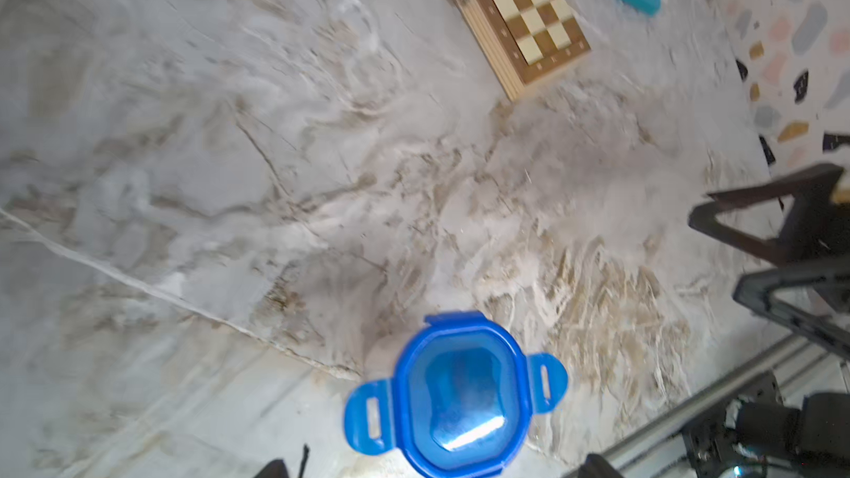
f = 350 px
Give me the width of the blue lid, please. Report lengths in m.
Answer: Just about 0.084 m.
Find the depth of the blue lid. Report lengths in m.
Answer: About 0.195 m from the camera.
